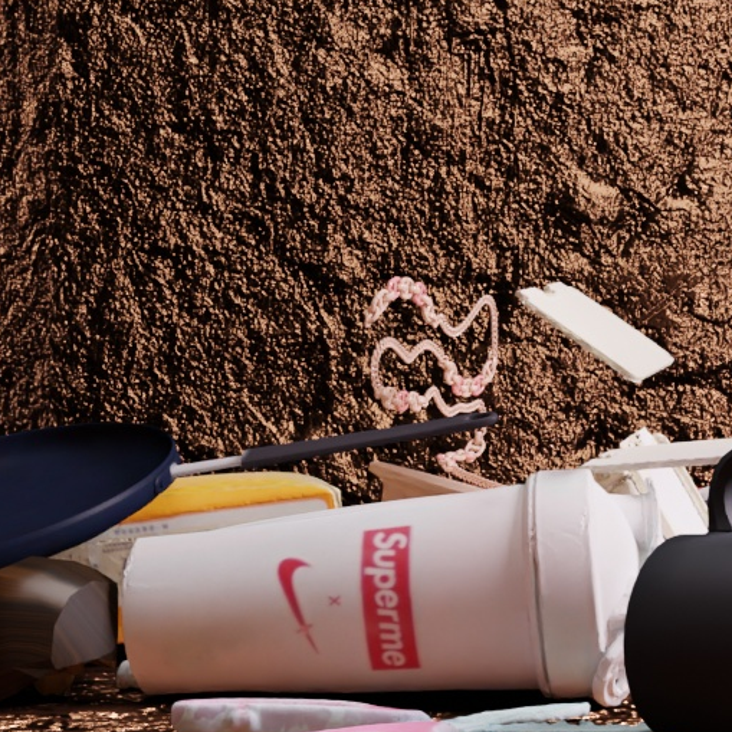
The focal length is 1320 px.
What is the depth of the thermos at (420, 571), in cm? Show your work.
Edges: (123, 578), (635, 581)
True span across the line of sight ≈ 21.4 cm
Span in the image = √((635 - 123)² + (581 - 578)²) = 512 px
Depth = focal length · true span / span in the image = 1320 · 21.4 / 512 = 55.2 cm
